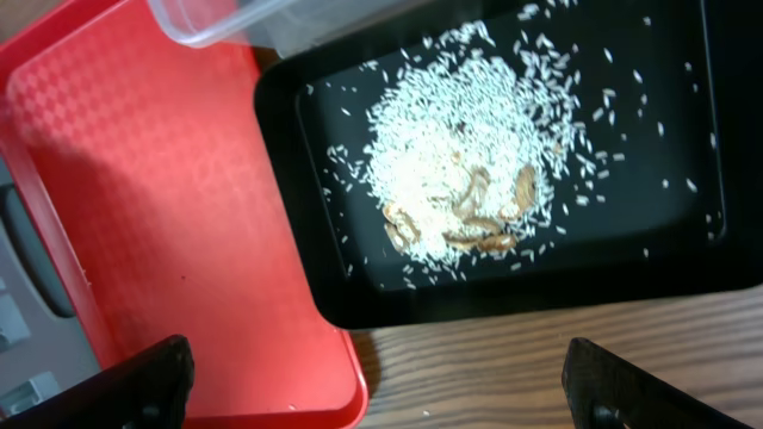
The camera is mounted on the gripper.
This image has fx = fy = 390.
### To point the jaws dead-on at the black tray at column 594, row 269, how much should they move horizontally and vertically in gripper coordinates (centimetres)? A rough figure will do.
14cm to the right, 7cm down

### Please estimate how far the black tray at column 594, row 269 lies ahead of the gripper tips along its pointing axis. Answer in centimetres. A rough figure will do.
14cm

